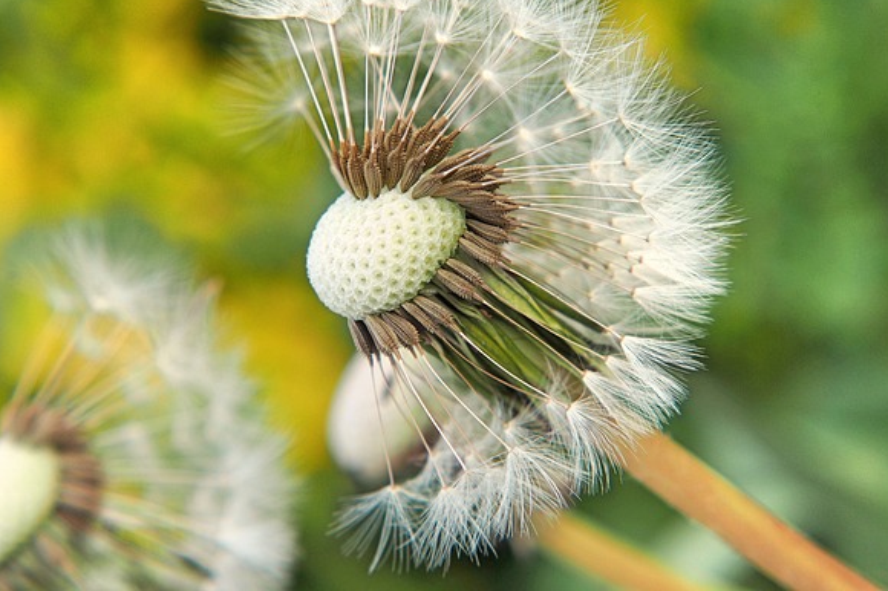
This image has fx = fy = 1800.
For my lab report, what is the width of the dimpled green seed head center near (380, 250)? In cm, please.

1.2 centimeters

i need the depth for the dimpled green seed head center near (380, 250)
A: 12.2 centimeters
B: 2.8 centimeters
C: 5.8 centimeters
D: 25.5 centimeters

A

